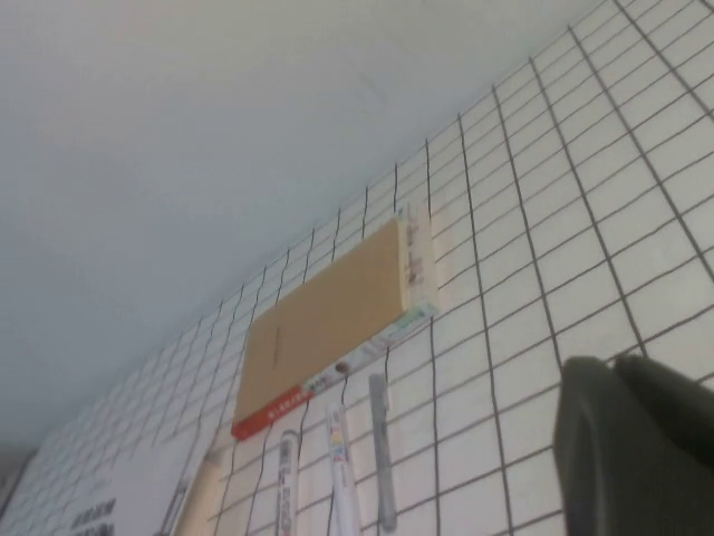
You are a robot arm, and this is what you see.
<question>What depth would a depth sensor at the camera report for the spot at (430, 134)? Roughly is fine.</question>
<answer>78 centimeters</answer>
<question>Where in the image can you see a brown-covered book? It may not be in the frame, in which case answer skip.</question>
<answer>(322, 325)</answer>
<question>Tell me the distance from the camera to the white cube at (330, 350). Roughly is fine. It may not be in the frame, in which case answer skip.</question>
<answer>skip</answer>
